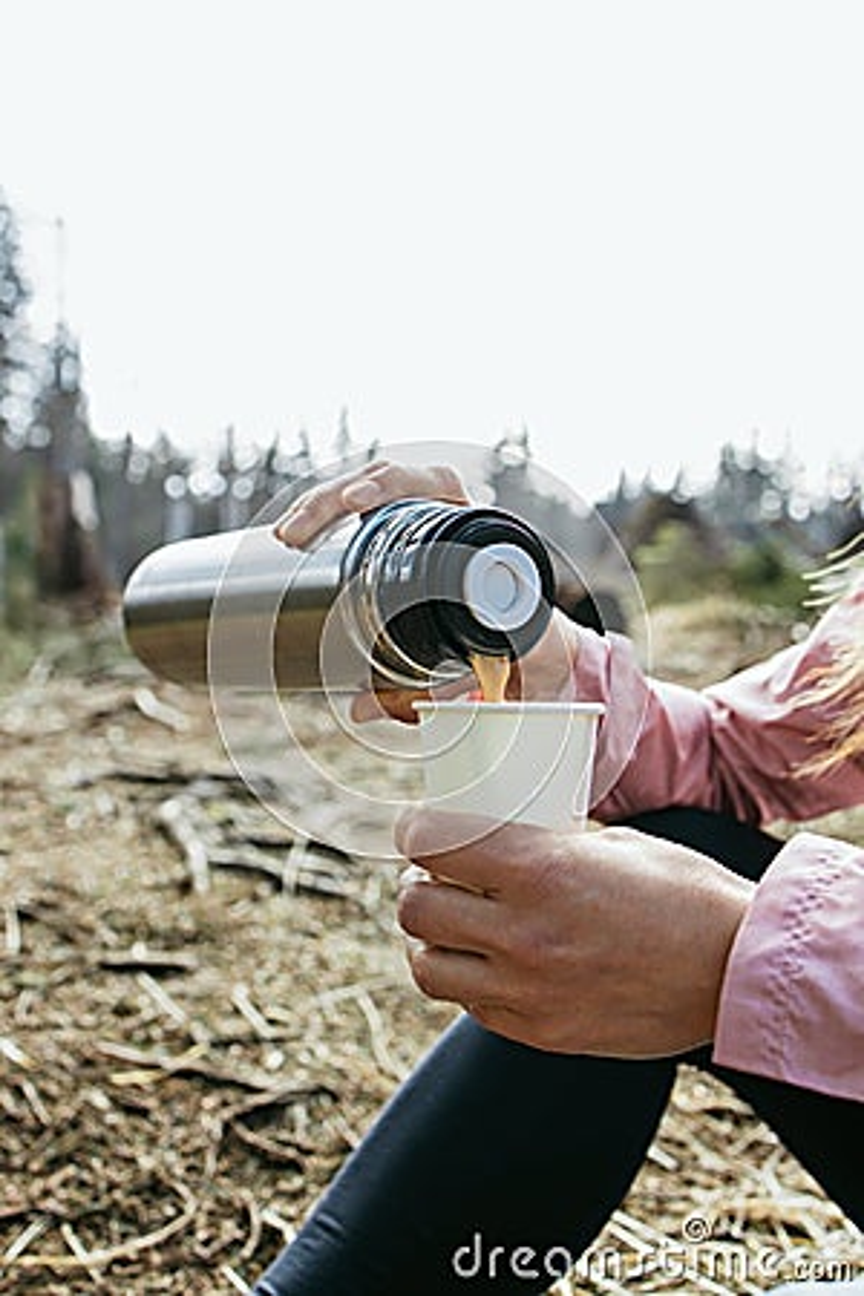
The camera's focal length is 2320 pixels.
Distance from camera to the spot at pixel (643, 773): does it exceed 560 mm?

Yes

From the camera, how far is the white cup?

Around 990 mm.

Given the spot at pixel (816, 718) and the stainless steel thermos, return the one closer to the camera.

Closer: the stainless steel thermos

